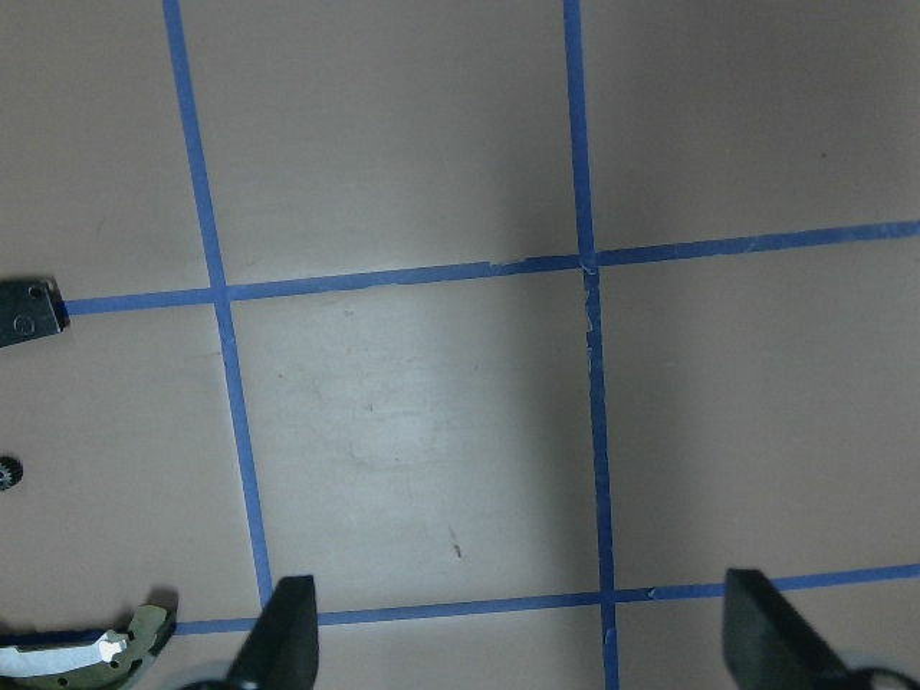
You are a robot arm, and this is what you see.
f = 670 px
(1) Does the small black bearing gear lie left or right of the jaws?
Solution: left
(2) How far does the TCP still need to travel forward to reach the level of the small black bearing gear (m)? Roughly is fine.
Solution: 0.29 m
